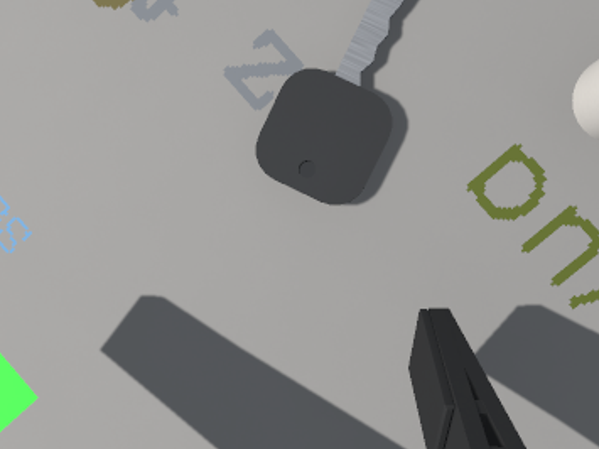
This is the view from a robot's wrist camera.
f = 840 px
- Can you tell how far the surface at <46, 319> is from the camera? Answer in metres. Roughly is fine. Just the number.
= 0.21
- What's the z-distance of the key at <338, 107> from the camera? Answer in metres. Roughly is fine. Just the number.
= 0.20
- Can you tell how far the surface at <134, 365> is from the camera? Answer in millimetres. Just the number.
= 204
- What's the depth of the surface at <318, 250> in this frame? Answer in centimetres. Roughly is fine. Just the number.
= 20
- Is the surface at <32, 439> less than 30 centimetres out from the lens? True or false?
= true
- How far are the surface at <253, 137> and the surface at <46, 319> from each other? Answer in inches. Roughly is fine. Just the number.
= 3
